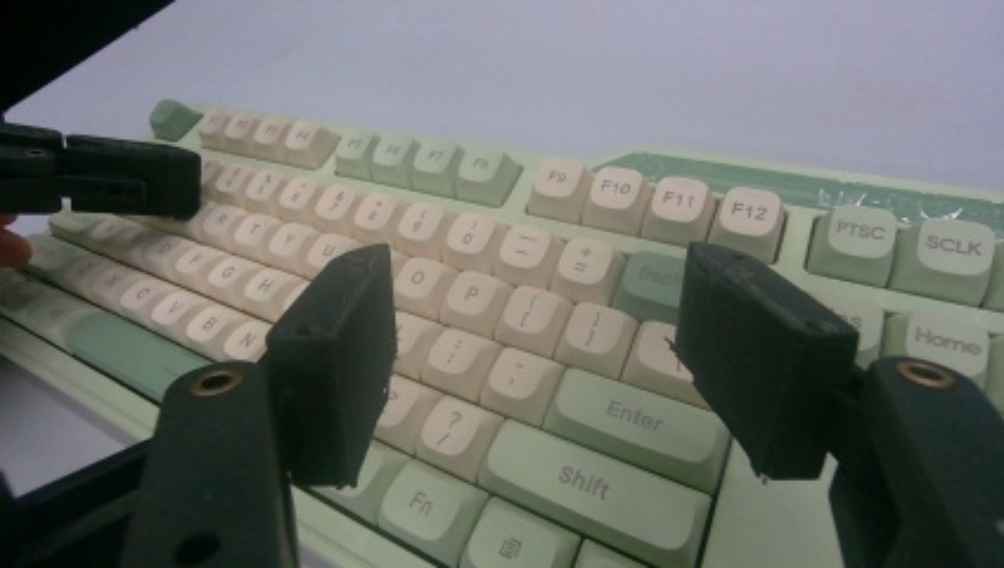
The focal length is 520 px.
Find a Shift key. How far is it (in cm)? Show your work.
Position in the image: (642, 514)
Opposite edges: (489, 456), (701, 537)
Apparent size = √((701 - 489)² + (537 - 456)²) = 227 px
Real size ≈ 4.8 cm
Distance from the camera = focal length × real size / apparent size = 520 × 4.8 / 227 = 11.0 cm
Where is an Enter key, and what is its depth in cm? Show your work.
Position in the image: (664, 434)
Opposite edges: (557, 394), (723, 458)
Apparent size = √((723 - 557)² + (458 - 394)²) = 178 px
Real size ≈ 3.9 cm
Distance from the camera = focal length × real size / apparent size = 520 × 3.9 / 178 = 11.4 cm
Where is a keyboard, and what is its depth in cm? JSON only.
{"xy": [555, 457], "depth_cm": 11.8}
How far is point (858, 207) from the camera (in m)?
0.130
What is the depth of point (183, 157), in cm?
19.1
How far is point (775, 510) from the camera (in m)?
0.108
